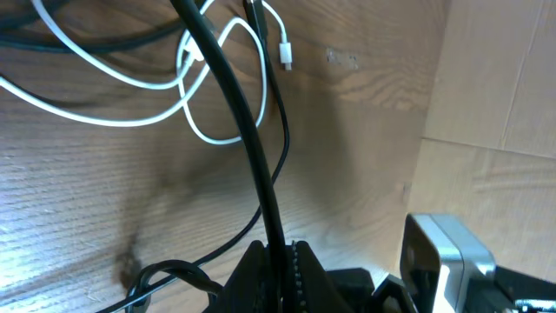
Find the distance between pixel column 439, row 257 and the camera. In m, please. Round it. 0.12 meters
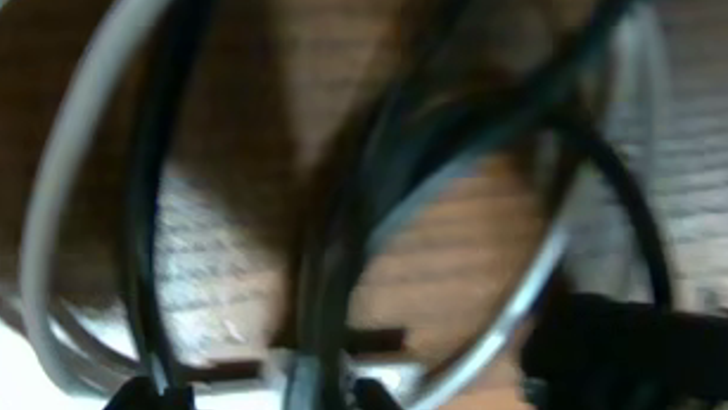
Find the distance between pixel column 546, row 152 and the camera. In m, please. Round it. 0.12 meters
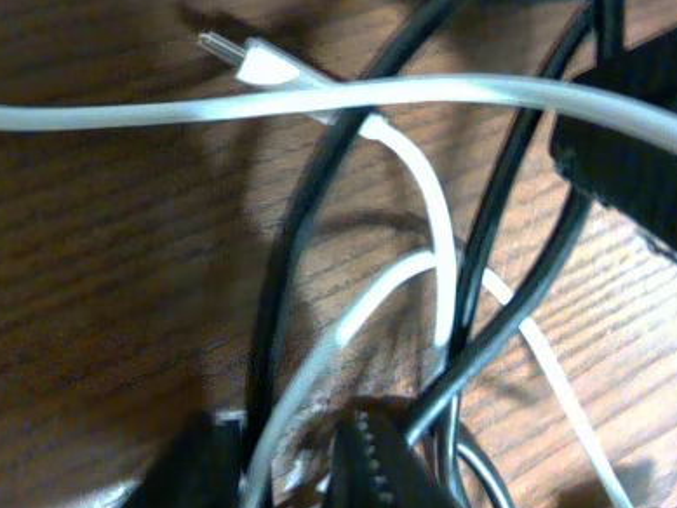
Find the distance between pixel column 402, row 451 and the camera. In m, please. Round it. 0.08 meters
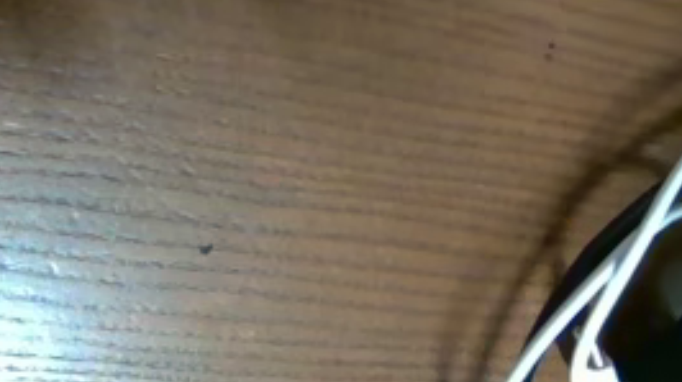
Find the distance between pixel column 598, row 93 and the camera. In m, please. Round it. 0.19 meters
